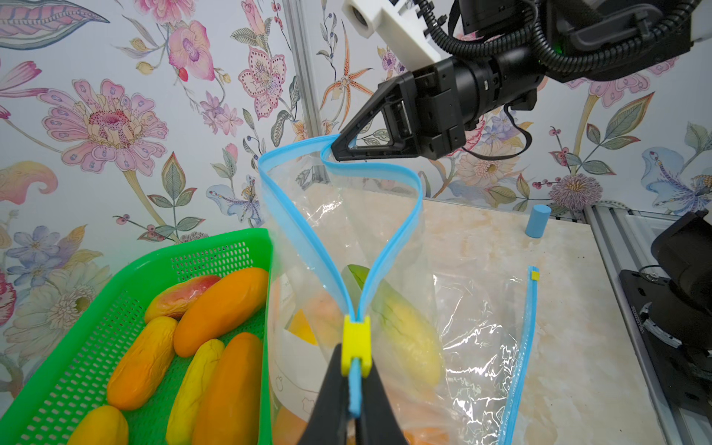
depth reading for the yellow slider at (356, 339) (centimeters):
8.6
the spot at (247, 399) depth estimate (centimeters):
25.3
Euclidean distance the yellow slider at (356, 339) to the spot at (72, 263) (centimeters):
53.2
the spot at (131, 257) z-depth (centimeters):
45.4
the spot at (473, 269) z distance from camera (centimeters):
45.5
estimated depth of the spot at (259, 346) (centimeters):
31.0
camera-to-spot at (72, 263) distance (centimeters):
38.8
